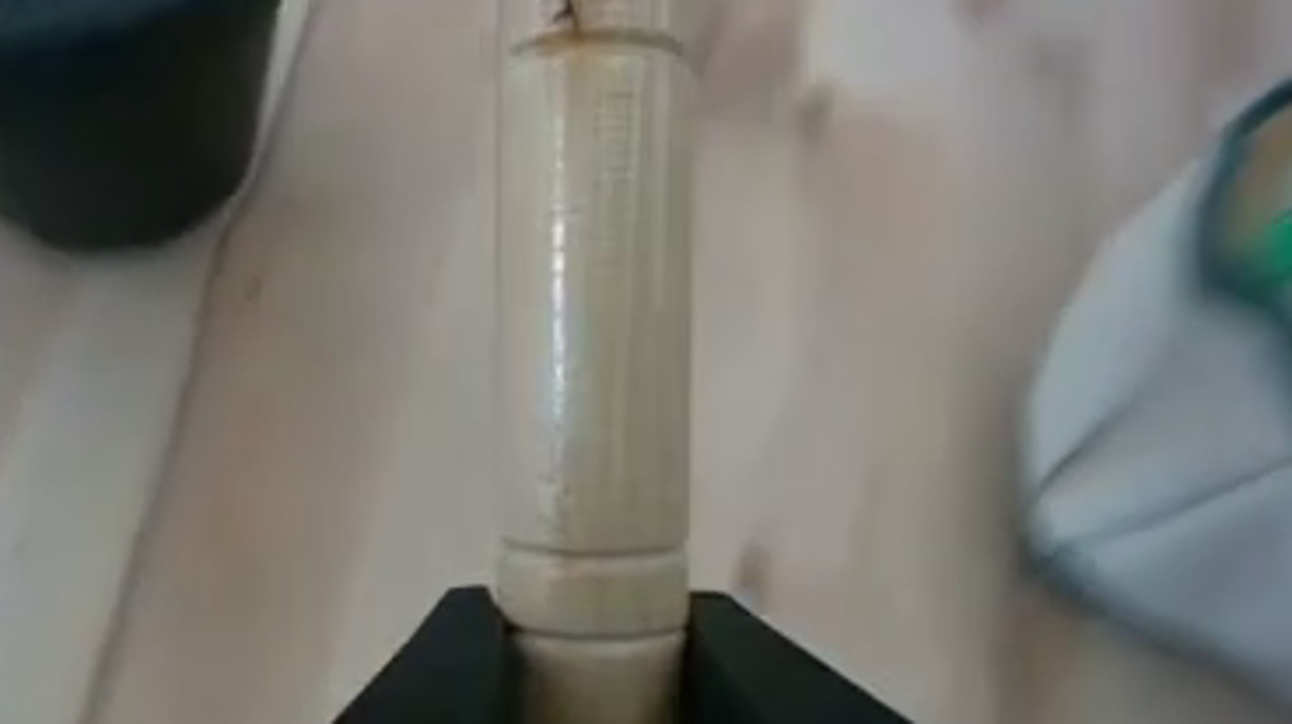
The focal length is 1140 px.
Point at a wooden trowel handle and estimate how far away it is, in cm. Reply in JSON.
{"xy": [593, 120], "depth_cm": 9.3}
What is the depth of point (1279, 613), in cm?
22.9
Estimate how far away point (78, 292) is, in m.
0.284
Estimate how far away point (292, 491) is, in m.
0.270
